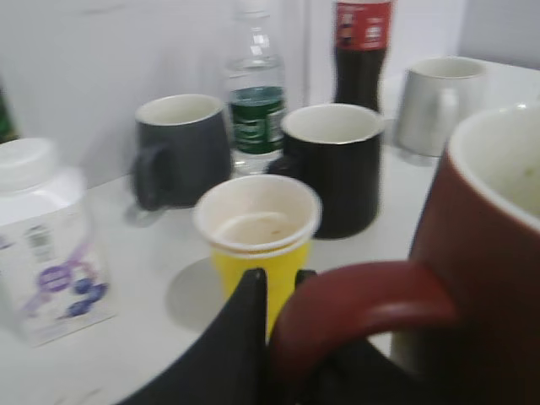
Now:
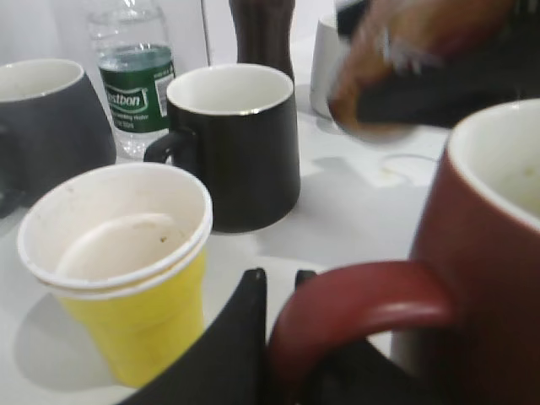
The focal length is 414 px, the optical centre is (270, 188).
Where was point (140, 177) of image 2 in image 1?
[269, 185]
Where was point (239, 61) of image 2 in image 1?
[336, 101]
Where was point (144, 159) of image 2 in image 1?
[269, 173]
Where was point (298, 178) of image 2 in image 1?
[380, 198]
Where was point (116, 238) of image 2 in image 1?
[245, 226]
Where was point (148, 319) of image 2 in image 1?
[272, 278]
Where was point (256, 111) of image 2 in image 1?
[350, 142]
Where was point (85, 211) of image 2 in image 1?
[229, 205]
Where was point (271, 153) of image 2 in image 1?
[360, 176]
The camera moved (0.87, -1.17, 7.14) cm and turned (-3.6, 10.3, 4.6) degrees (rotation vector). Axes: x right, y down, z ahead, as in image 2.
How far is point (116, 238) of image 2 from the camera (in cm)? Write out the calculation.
In image 1: (245, 226)
Lens distortion: small
Without the rotation = (245, 226) rotated by (3.6, -10.3, -4.6) degrees = (171, 205)
Disparity in x = 171 - 116 = 55 px
Pixels from centre = 171 - 270 = -99 px
Depth = (focal length · move right - pixels from centre · move ahead) / disparity = (414 · 0.87 - (-99) · 7.14) / 55 = (360.18 - (-706.86)) / 55 = 1067.04 / 55 = 19.4 cm
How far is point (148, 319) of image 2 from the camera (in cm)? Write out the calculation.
In image 1: (272, 278)
Lens distortion: small
Without the rotation = (272, 278) rotated by (3.6, -10.3, -4.6) degrees = (204, 255)
Disparity in y = 255 - 319 = -64 px
Pixels from centre = 255 - 188 = 67 px
Depth = (focal length · move down - pixels from centre · move ahead) / disparity = (414 · (-1.17) - 67 · 7.14) / (-64) = (-484.38 - 478.38) / (-64) = -962.76 / (-64) = 15.0 cm
